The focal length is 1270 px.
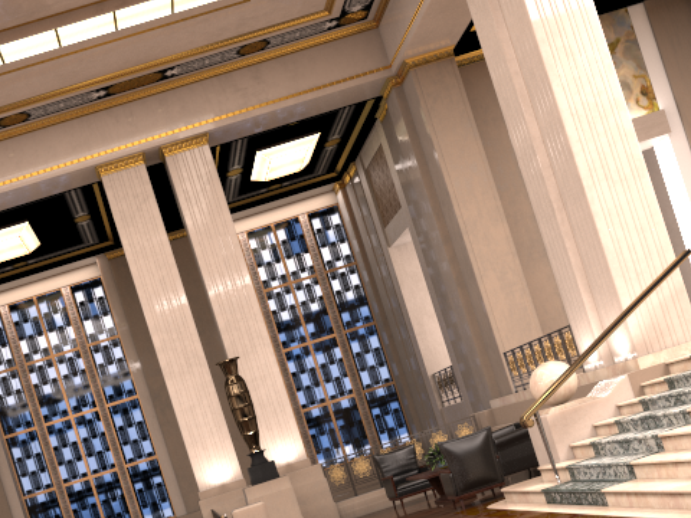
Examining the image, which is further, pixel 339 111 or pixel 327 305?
pixel 327 305

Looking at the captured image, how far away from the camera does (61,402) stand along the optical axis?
26.2 m

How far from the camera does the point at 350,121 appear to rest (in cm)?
2307

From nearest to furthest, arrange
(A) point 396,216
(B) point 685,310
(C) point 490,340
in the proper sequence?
(B) point 685,310 → (C) point 490,340 → (A) point 396,216

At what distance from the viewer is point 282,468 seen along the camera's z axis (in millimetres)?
19215

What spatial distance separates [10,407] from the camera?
2602 centimetres

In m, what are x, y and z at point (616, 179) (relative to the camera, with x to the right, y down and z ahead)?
(2.81, -0.79, 13.84)

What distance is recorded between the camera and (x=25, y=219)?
21999mm

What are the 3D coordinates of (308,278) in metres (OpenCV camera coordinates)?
(-0.79, 0.42, 27.30)

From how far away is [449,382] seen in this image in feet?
77.1

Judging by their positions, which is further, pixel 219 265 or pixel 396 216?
pixel 396 216

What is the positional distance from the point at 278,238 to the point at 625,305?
47.4 ft

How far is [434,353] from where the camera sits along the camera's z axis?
2472 centimetres

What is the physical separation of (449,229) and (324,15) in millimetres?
3719

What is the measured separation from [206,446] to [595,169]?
8.02 meters

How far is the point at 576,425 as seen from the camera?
43.6ft

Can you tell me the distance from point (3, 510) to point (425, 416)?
882cm

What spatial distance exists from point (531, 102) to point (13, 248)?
11365 millimetres

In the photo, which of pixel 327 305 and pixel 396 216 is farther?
pixel 327 305

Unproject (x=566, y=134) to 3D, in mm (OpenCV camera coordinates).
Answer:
(2280, -1259, 13875)

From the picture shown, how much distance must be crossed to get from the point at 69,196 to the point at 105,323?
565cm

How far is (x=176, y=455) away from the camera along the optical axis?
2568 cm

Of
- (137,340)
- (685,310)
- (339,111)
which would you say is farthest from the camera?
(137,340)
